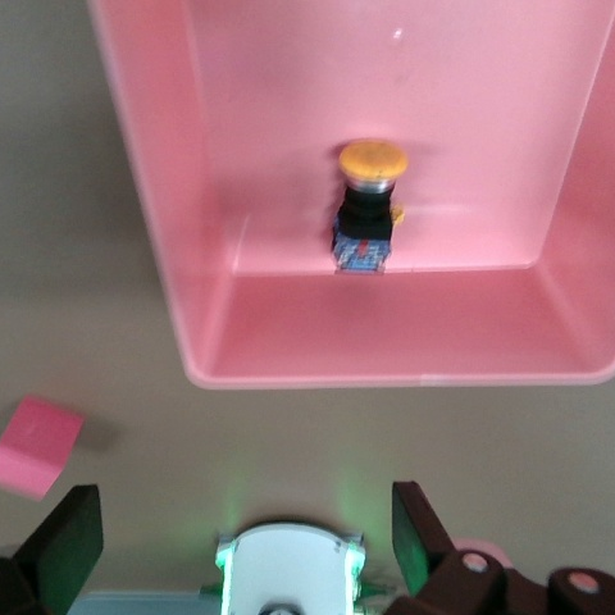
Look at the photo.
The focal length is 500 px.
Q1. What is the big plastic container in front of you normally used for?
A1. It is normally used for holding or storing things.

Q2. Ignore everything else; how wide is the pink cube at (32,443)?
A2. It's about 6.0 cm across.

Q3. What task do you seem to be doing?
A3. I seem to be moving small objects into or out of a plastic bin.

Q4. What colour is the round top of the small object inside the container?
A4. Yellow-orange

